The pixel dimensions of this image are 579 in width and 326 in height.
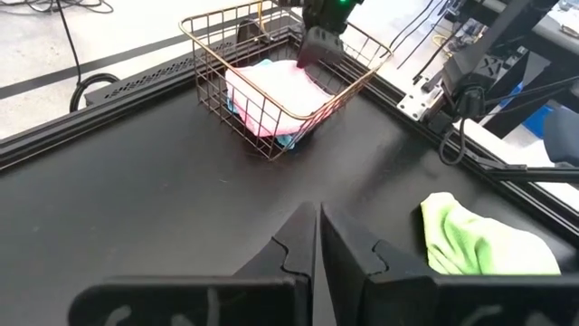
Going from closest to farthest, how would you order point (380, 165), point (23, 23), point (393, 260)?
point (393, 260) → point (380, 165) → point (23, 23)

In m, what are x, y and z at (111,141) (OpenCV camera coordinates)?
(-0.241, -0.032, 0.389)

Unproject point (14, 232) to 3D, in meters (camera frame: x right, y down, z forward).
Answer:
(-0.283, 0.068, 0.296)

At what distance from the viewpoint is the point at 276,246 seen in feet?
0.23

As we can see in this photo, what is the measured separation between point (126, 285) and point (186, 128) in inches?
16.94

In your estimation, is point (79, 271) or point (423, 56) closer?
point (79, 271)

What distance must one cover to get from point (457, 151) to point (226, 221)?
18.18 inches

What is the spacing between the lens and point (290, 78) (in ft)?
1.57

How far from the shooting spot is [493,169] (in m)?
0.56

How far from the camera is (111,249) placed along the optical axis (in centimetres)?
31.1

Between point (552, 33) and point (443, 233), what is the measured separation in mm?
847

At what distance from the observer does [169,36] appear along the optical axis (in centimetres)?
187.7

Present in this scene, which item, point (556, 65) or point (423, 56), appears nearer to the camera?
point (556, 65)

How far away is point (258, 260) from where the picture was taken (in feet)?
0.21

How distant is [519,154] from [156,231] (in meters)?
0.73

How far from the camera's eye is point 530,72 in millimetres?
963

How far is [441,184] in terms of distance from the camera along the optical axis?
522mm

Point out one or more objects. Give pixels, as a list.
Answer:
- wire basket (270, 100)
